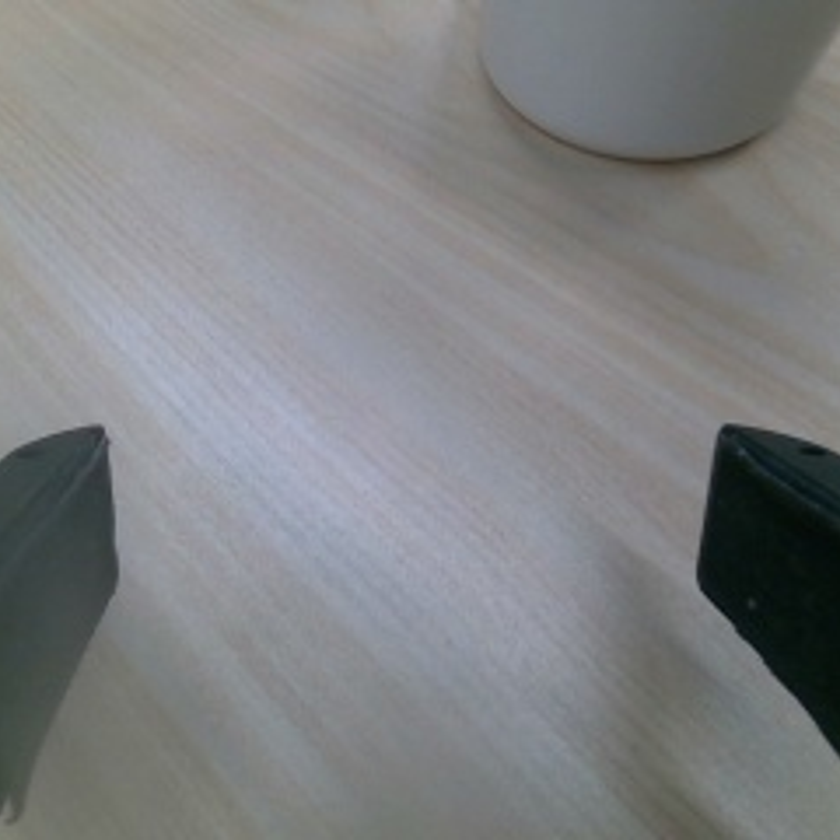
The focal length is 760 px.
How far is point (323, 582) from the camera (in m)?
0.121
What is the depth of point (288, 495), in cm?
12.8
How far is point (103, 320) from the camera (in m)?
0.147
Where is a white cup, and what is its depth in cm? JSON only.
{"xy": [656, 78], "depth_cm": 13.4}
